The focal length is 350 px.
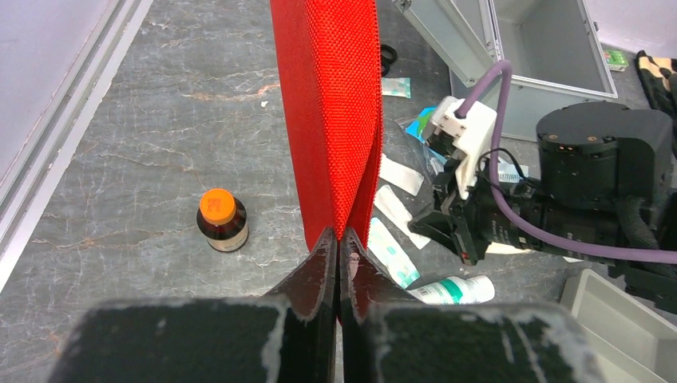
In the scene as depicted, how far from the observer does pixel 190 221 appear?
37.6 centimetres

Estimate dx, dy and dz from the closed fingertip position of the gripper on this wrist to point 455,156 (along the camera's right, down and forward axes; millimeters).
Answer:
(92, -48, 131)

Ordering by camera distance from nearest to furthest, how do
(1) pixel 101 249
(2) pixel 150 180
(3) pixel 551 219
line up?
(3) pixel 551 219, (1) pixel 101 249, (2) pixel 150 180

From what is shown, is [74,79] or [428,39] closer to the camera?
[428,39]

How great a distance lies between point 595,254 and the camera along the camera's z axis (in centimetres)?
23.0

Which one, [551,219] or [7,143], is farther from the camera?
[7,143]

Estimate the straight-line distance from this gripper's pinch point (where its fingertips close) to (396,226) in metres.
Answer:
0.285

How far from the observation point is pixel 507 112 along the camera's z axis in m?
0.459

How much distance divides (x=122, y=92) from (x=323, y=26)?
0.404 m

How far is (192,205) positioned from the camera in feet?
1.258

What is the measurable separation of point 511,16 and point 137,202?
64.4cm

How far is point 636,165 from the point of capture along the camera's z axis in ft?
0.658

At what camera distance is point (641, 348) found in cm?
43.2

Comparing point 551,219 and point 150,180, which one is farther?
point 150,180

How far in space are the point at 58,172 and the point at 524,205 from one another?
0.463 metres

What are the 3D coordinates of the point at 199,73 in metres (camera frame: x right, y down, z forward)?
(-0.189, -0.155, 0.447)

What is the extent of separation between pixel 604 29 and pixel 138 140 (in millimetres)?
827

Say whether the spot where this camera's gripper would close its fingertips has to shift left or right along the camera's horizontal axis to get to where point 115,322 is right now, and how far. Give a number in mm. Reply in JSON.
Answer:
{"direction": "left", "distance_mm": 20}

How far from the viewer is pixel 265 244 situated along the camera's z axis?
1.261 ft

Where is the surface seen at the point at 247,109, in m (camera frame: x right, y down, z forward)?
(-0.124, -0.107, 0.443)

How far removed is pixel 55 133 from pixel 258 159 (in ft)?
0.757

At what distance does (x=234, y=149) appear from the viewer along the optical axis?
41.8 centimetres

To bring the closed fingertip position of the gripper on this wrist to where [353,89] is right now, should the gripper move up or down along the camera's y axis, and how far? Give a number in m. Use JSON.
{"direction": "up", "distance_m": 0.055}

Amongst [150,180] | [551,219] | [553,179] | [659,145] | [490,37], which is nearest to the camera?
[659,145]

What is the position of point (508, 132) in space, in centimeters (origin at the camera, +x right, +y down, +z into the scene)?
(24.2, -8.8, 50.7)

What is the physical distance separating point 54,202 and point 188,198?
13.0 cm

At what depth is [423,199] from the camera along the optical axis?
447mm
